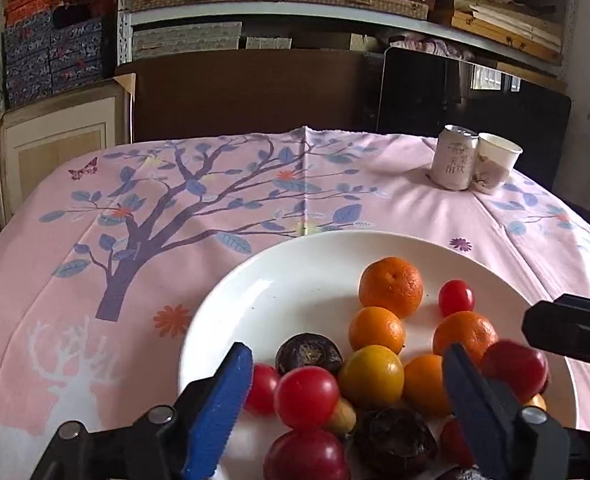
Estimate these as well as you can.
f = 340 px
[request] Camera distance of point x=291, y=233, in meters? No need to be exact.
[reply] Roughly 0.35 m.
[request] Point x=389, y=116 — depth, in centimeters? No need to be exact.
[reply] Roughly 110 cm.
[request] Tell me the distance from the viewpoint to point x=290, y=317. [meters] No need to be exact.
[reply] Roughly 0.24 m.
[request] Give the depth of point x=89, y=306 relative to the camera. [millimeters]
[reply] Roughly 250 mm.
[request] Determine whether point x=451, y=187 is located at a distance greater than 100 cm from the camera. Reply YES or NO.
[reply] NO.
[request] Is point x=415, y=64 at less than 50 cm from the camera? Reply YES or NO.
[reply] NO.
